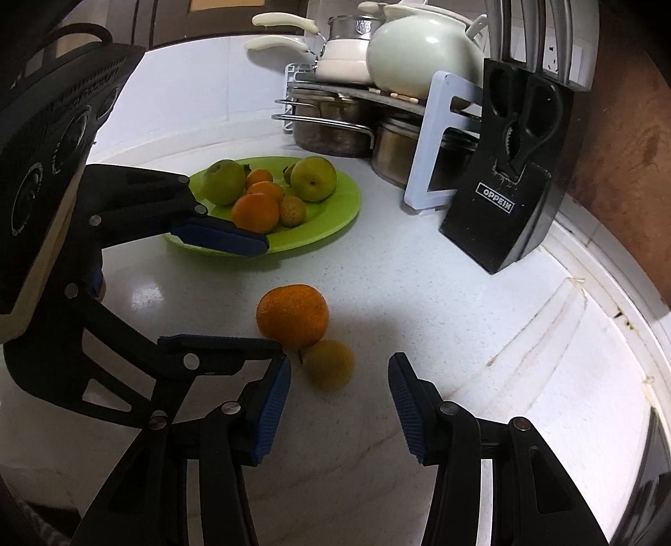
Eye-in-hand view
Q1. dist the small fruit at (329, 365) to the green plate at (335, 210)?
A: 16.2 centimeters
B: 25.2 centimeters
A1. A

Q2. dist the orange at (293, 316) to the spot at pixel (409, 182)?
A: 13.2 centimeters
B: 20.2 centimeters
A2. B

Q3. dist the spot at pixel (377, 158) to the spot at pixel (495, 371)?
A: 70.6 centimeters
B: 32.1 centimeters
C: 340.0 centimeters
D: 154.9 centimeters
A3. B

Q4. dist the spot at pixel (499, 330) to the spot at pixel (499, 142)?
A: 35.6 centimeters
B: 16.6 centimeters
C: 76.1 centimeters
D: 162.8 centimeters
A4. B

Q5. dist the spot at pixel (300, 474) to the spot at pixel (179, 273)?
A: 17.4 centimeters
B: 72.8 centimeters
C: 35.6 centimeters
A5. A

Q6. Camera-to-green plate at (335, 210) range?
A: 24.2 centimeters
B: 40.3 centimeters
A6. A

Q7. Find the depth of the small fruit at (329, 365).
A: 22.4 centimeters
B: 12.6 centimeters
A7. B

